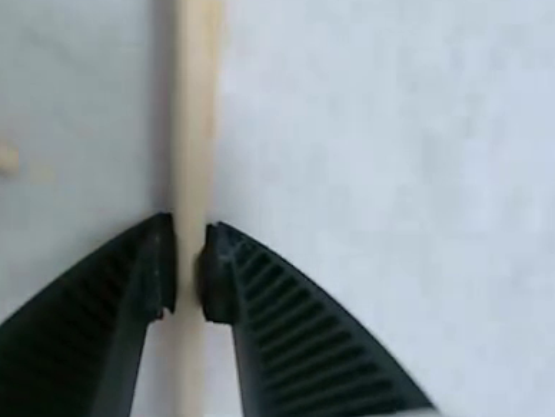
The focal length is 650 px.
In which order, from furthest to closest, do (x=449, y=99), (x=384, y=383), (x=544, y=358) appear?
(x=544, y=358)
(x=449, y=99)
(x=384, y=383)

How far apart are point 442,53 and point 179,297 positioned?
6.5 cm

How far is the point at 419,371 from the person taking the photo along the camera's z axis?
138 millimetres

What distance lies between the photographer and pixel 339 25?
4.21 inches

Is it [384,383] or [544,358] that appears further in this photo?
[544,358]

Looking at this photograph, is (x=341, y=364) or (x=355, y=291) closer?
(x=341, y=364)

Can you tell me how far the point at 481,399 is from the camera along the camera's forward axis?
5.57 inches

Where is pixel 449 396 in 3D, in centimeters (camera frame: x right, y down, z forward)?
(3.4, 3.8, 14.0)

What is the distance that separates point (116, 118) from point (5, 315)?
0.153ft

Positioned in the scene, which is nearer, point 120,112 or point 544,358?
point 120,112

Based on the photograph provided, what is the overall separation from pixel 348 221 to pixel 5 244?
2.52 inches

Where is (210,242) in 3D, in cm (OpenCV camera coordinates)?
(-1.2, 0.6, 11.7)

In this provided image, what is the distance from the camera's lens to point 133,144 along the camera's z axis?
112 mm

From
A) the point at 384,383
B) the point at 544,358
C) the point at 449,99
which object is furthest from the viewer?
the point at 544,358

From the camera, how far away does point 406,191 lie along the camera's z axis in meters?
0.12

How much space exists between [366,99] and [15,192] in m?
0.07

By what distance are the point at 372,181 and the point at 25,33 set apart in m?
0.07

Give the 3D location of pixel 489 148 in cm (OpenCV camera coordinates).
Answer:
(3.7, -1.1, 11.9)

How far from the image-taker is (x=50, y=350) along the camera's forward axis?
9.4 cm

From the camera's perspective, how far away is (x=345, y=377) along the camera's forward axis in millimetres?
94

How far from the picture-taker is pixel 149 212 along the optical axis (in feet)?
0.39

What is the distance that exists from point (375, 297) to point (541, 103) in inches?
1.80

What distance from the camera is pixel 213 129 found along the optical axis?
0.11 meters
